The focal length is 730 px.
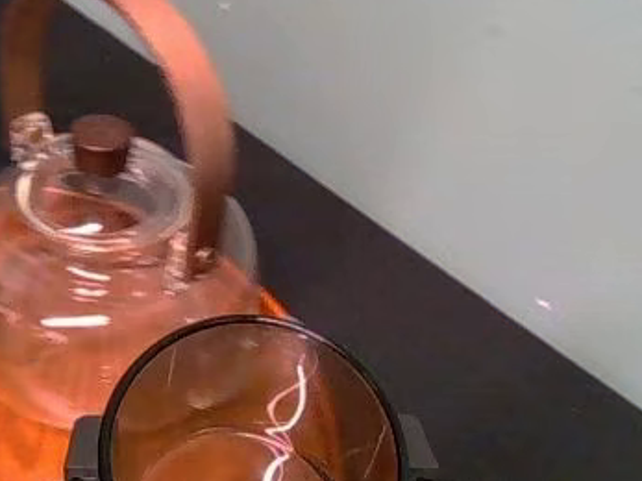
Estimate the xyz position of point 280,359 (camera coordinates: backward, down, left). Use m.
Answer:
(-0.193, 0.031, 0.011)

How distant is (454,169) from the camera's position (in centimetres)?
43.6

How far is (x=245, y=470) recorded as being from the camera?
7.88 inches

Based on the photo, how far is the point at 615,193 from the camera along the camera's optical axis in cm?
37.4

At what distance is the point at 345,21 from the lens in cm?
45.3

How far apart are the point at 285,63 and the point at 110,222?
9.82 inches

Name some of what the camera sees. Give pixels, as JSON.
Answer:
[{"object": "glass", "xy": [250, 448]}]

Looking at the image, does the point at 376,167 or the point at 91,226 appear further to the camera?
the point at 376,167

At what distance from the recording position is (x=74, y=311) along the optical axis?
28.1cm

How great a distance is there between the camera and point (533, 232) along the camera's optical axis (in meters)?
0.414

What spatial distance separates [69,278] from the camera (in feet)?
0.924

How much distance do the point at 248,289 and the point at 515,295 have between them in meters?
0.185

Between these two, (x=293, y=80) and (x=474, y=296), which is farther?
(x=293, y=80)

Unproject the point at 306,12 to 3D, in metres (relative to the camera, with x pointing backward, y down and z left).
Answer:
(-0.472, -0.149, 0.010)

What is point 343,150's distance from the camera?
1.619 ft

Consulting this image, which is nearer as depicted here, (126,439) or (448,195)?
(126,439)

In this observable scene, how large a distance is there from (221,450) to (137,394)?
3.7 centimetres

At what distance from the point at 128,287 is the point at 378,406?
13.9 centimetres
